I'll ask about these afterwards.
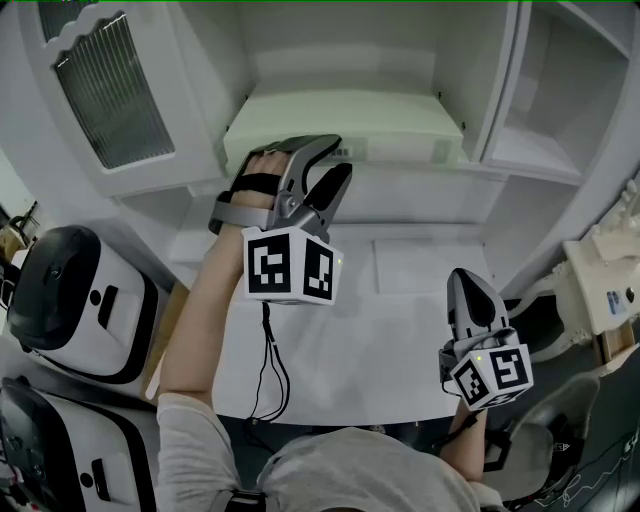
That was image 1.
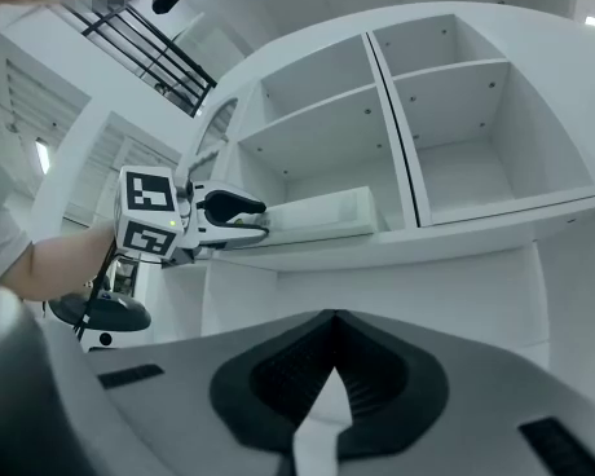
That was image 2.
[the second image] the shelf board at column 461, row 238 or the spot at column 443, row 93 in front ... shelf board at column 461, row 238
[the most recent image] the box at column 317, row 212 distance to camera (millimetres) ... 275
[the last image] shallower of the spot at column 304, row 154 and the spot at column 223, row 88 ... spot at column 304, row 154
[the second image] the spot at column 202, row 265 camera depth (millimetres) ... 440
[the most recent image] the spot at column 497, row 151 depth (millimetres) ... 307
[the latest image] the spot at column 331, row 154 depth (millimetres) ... 517
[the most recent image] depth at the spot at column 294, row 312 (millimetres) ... 549
